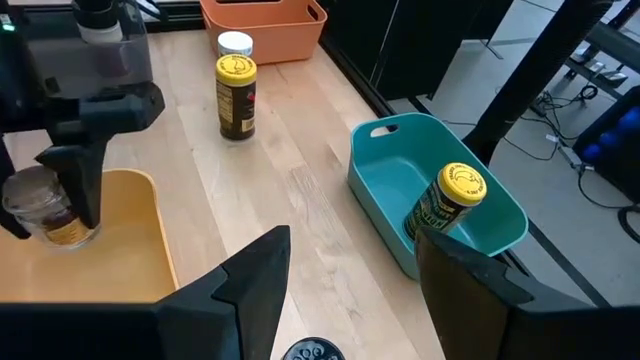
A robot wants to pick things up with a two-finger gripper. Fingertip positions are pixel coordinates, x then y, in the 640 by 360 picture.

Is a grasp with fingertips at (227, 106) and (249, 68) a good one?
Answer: Yes

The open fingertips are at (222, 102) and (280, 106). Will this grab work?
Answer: No

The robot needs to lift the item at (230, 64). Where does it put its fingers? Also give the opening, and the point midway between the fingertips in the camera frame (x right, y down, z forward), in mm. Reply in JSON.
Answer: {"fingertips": [[207, 84], [263, 87]], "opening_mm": 69, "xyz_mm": [-109, -121, 407]}

